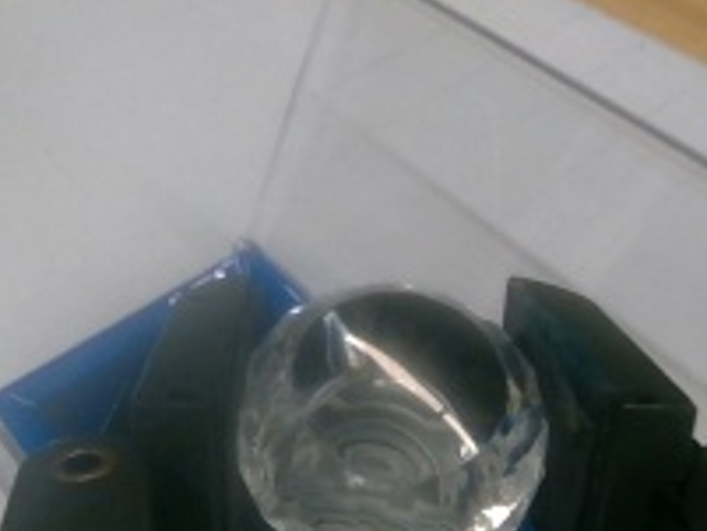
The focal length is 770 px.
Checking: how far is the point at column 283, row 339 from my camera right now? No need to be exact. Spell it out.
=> nine centimetres
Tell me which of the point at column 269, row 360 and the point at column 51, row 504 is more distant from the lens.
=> the point at column 269, row 360
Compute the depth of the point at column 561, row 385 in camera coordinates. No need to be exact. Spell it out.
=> nine centimetres
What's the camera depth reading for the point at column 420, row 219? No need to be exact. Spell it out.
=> twenty-one centimetres
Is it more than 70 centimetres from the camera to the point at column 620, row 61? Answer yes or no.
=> no
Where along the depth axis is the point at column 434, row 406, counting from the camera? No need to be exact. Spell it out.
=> nine centimetres
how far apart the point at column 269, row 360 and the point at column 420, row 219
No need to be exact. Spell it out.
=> thirteen centimetres
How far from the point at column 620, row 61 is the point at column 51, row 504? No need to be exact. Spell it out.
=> thirty-one centimetres
